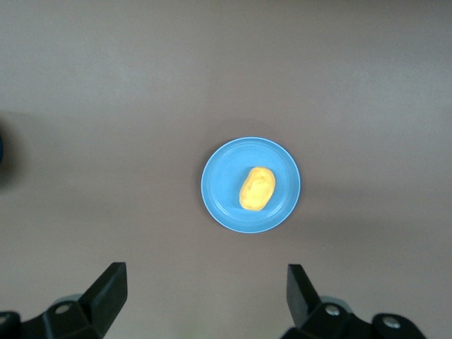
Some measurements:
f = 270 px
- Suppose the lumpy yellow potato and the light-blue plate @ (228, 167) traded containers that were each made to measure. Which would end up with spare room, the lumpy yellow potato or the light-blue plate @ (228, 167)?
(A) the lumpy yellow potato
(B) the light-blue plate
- A
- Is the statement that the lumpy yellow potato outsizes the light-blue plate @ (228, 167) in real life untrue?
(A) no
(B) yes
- B
